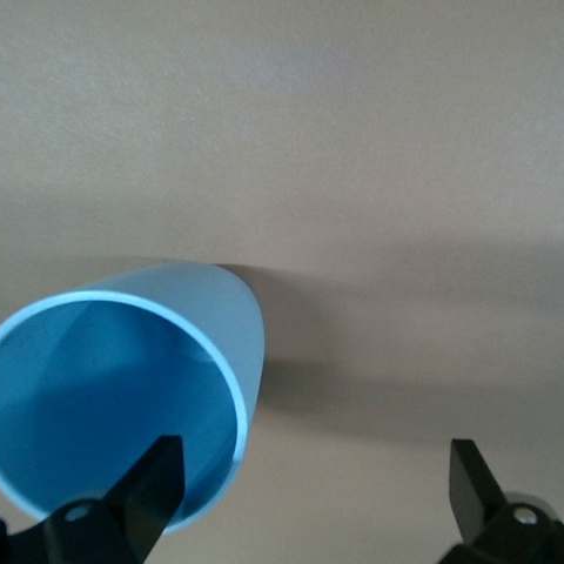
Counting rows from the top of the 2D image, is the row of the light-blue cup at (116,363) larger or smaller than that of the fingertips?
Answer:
smaller
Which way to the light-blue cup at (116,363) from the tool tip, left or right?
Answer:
left
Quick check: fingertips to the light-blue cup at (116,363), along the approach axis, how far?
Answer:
roughly 0.03 metres
